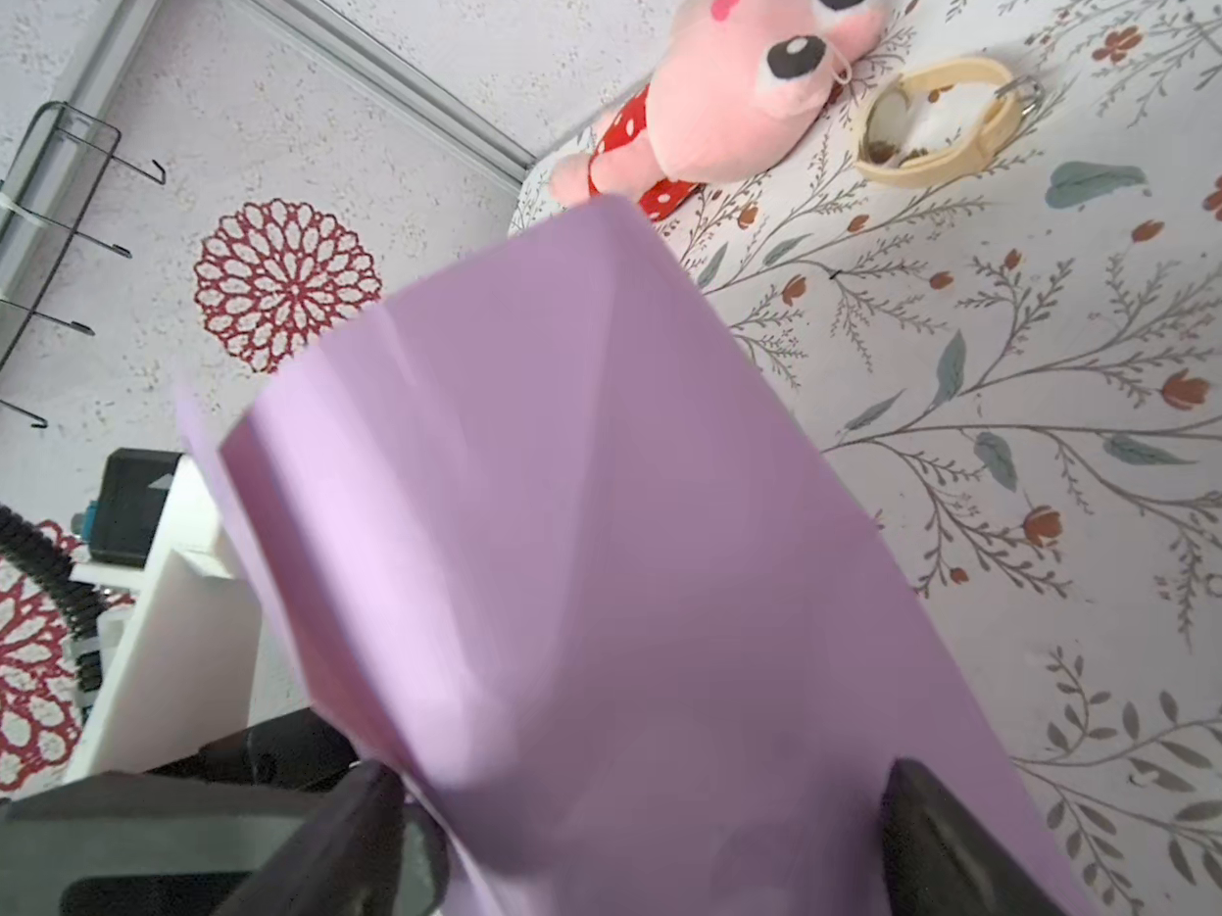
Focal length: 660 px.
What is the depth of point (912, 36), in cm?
33.3
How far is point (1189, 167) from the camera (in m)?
0.212
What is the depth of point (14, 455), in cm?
53.2
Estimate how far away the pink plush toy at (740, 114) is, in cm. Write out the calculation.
Actual span ≈ 7.8 cm
Opposite edges: (667, 54), (787, 152)
Apparent span = √((787 - 667)² + (152 - 54)²) = 155 px
Depth = focal length × actual span / apparent span = 660 × 7.8 / 155 = 33.2 cm
